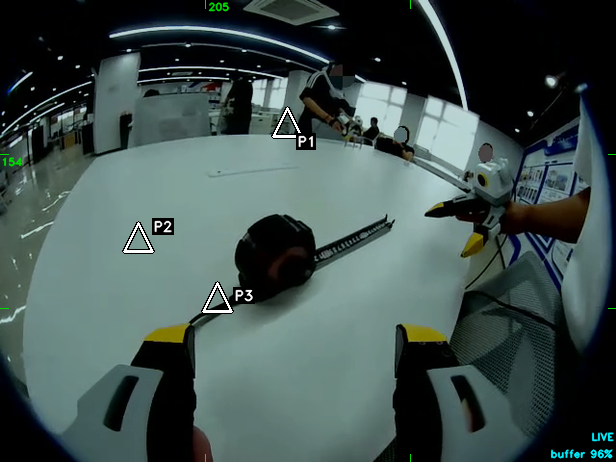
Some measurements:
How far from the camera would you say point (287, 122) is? 481.2 centimeters
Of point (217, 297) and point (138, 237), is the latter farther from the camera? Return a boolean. true
